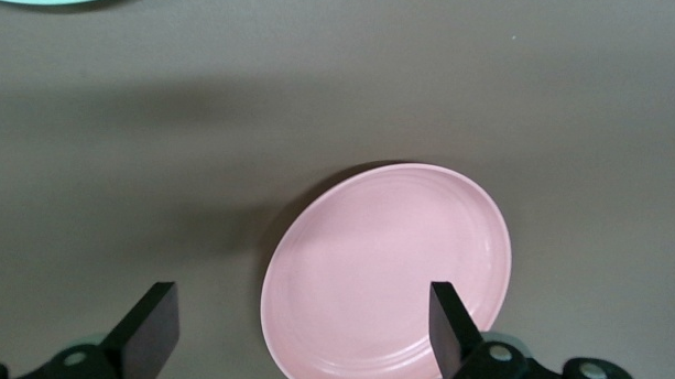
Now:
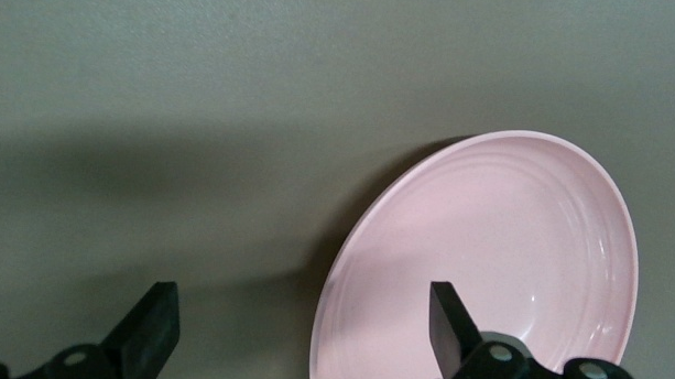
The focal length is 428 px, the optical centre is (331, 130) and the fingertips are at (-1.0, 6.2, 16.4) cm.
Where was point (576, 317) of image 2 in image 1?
[466, 291]
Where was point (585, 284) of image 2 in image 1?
[474, 271]
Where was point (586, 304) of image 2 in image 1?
[473, 283]
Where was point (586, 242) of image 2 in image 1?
[476, 243]
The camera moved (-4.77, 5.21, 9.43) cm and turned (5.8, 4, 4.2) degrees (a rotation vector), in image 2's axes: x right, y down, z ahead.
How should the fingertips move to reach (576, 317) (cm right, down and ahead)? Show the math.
Match in image 1: (466, 291)
Lens distortion: small
Corrected for the turn = (466, 291) rotated by (-5.8, -4, -4.2) degrees = (452, 329)
Parallax in x = 452 - 576 = -124 px
Pixels from centre = 452 - 331 = 121 px
Depth = (focal length · move right - pixels from centre · move ahead) / parallax = (428 · (-4.77) - 121 · 9.43) / (-124) = (-2041.56 - 1141.03) / (-124) = -3182.59 / (-124) = 25.7 cm
Right of the camera ≈ 14.9 cm
Down from the camera ≈ 11.3 cm
Offset = (right, down, depth) - fingertips = (14.9, 11.3, 25.7) - (-1.0, 6.2, 16.4) = (15.9, 5.1, 9.3) cm
If I closed now, would that point be between the fingertips? no
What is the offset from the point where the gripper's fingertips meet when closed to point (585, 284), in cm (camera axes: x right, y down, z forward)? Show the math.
Match in image 1: (474, 271)
Lens distortion: small
Corrected for the turn = (474, 271) rotated by (-5.8, -4, -4.2) degrees = (458, 307)
Parallax in x = 458 - 585 = -127 px
Pixels from centre = 458 - 331 = 127 px
Depth = (focal length · move right - pixels from centre · move ahead) / parallax = (428 · (-4.77) - 127 · 9.43) / (-127) = (-2041.56 - 1197.61) / (-127) = -3239.17 / (-127) = 25.5 cm
Right of the camera ≈ 15.3 cm
Down from the camera ≈ 9.3 cm
Offset = (right, down, depth) - fingertips = (15.3, 9.3, 25.5) - (-1.0, 6.2, 16.4) = (16.3, 3.1, 9.1) cm
If I closed now, would that point be between the fingertips? no
